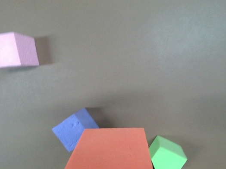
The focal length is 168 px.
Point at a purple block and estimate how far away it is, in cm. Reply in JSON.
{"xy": [74, 128], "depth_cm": 32.6}
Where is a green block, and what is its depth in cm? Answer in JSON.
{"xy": [167, 156], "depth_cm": 31.8}
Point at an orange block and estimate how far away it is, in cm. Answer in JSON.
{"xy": [108, 163], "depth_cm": 12.8}
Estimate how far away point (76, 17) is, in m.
0.343
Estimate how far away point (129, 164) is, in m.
0.120
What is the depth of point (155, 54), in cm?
34.1
